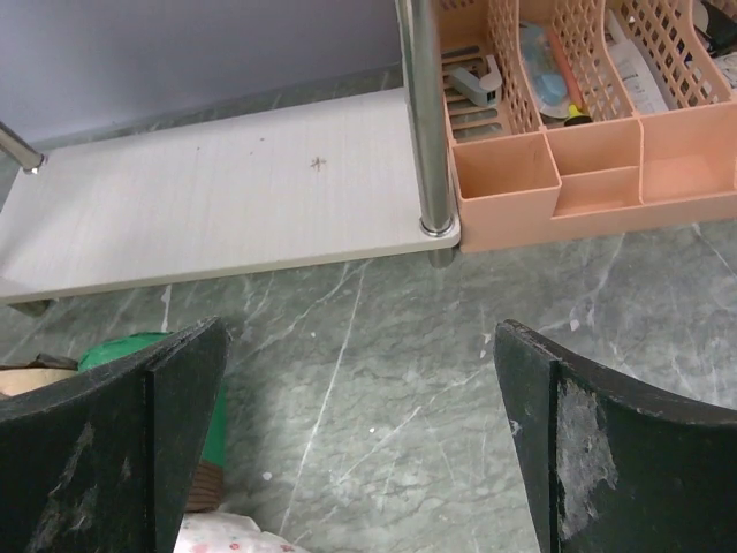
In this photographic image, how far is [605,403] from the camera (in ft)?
0.269

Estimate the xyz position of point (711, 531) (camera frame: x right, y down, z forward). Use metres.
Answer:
(0.046, 0.035, 0.062)

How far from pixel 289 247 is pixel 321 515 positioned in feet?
0.748

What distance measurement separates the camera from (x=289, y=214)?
1.416 feet

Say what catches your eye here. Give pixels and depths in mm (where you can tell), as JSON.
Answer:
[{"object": "orange slotted file rack", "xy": [576, 149], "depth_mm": 404}, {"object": "green roll", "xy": [115, 349]}]

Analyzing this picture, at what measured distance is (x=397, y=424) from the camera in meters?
0.388

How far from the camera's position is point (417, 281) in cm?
44.8

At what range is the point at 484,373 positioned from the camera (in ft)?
1.298

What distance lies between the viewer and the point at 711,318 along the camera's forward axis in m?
0.384

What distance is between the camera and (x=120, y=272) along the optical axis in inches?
17.18

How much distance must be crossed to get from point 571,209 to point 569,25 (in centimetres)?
23.8

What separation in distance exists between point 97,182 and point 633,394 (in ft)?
1.852

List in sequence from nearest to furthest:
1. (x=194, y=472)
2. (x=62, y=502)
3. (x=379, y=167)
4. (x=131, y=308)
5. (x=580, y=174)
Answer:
1. (x=62, y=502)
2. (x=194, y=472)
3. (x=580, y=174)
4. (x=379, y=167)
5. (x=131, y=308)

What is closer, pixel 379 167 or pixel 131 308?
pixel 379 167

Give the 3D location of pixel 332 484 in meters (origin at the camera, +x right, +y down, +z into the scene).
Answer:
(-0.037, 0.175, 0.375)

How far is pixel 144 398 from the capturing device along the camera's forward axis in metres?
0.094

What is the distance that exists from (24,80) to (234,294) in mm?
438

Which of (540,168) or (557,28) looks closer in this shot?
(540,168)
